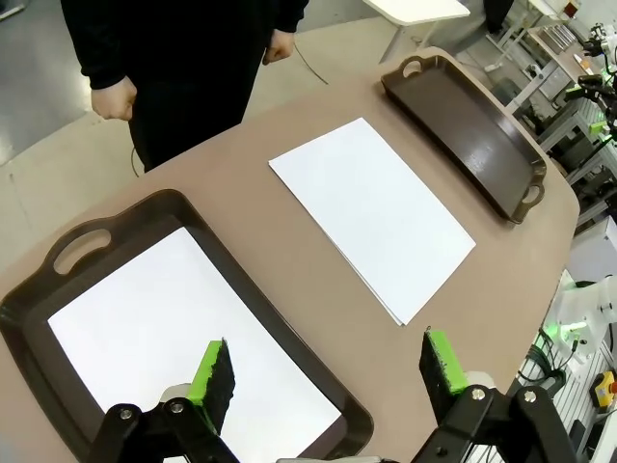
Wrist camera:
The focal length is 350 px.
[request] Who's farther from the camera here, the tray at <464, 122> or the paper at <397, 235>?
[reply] The tray, I'd say.
